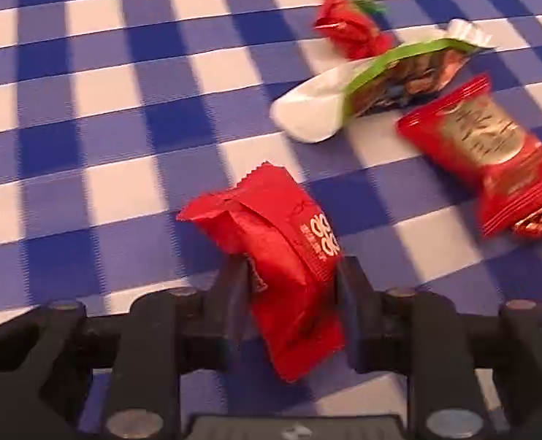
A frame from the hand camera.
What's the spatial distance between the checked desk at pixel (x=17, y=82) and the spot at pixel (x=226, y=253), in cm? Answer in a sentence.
The checked desk at pixel (x=17, y=82) and the spot at pixel (x=226, y=253) are 14 centimetres apart.
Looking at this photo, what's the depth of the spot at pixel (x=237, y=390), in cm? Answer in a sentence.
Looking through the camera, the spot at pixel (x=237, y=390) is about 17 centimetres away.
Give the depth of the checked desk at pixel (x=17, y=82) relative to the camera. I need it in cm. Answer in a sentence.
The estimated depth of the checked desk at pixel (x=17, y=82) from the camera is 23 centimetres.
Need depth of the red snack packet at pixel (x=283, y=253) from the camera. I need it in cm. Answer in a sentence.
Looking through the camera, the red snack packet at pixel (x=283, y=253) is about 15 centimetres away.
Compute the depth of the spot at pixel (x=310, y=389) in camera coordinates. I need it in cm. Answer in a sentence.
From where the picture was taken, the spot at pixel (x=310, y=389) is about 17 centimetres away.
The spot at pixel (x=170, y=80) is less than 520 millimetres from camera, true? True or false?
true
